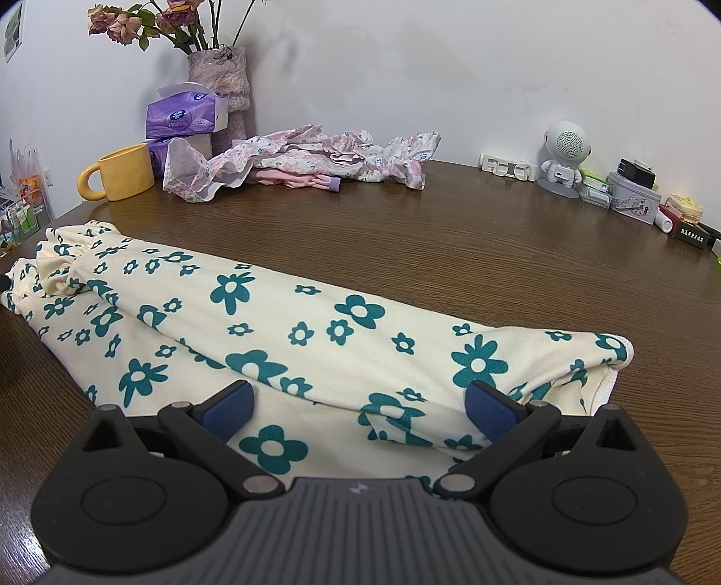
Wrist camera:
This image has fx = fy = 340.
[INFO] the surface at 390,262/the surface at 327,52 farther from lens: The surface at 327,52.
[INFO] distance from camera to the surface at 502,288: 24 cm.
[INFO] the surface at 394,71 depth from viewpoint: 52 cm.
[INFO] the surface at 324,227 distance from lens: 32 cm.
[INFO] est. distance the surface at 502,288 to the surface at 394,71: 51 cm.
[INFO] distance camera to the surface at 501,324: 21 cm.
[INFO] camera range to the surface at 259,62: 56 cm.
